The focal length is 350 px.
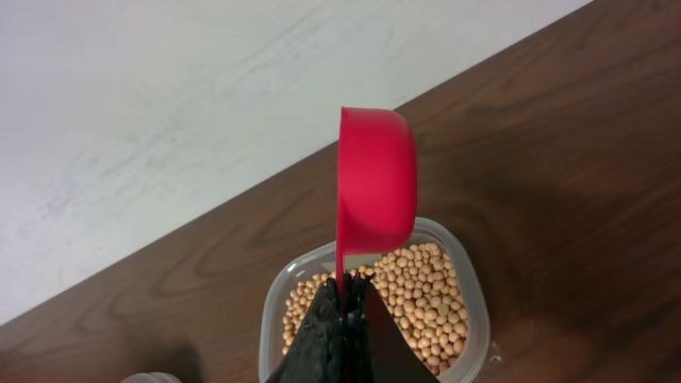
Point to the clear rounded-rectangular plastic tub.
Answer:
(478, 313)

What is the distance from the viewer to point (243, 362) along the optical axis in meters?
0.35

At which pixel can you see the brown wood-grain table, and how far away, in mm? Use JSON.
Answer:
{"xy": [553, 139], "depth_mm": 306}

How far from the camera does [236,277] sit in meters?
0.43

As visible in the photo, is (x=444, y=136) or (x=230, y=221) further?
(x=230, y=221)

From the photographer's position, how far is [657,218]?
23.2 cm

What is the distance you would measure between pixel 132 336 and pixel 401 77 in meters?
0.50

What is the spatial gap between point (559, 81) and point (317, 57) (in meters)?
0.25

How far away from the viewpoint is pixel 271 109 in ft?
1.42

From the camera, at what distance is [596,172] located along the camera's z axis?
0.888ft

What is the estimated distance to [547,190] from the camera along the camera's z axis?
0.929 feet

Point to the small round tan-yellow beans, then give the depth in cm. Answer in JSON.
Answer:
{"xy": [420, 281], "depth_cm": 23.9}

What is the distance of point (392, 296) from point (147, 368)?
358 millimetres

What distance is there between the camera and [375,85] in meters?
0.42

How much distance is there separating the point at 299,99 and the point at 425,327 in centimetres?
30.4

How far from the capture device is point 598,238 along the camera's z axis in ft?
0.80

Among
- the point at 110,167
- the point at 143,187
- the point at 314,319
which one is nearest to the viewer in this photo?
the point at 314,319

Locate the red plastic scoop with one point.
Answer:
(375, 192)

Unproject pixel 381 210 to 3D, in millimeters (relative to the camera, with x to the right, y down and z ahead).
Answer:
(12, 6, 98)

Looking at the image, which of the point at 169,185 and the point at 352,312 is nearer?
the point at 352,312

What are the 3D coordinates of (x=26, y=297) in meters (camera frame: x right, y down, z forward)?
(-0.642, 0.222, 0.706)
